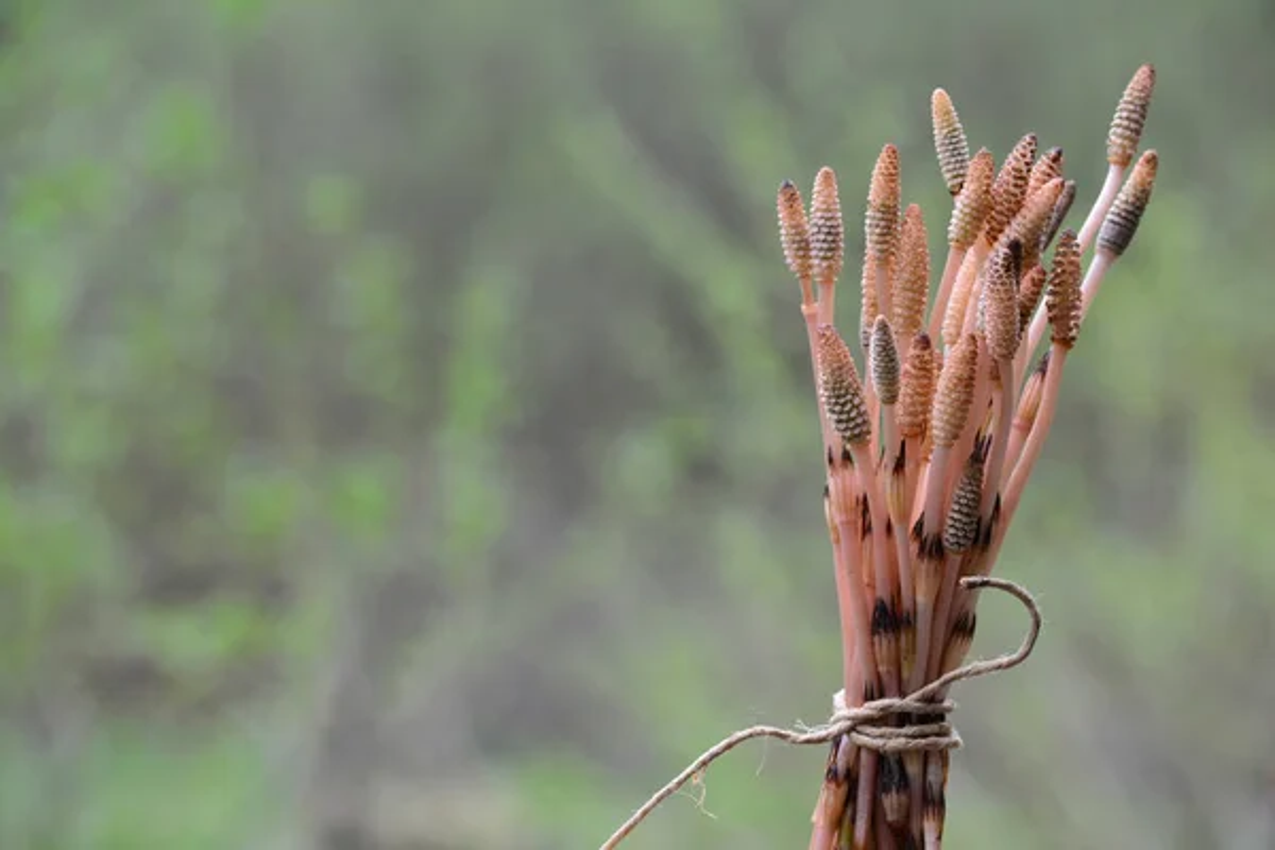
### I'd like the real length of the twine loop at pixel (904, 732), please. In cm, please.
around 3.7 cm

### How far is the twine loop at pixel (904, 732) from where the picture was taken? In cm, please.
That's 59.5 cm.

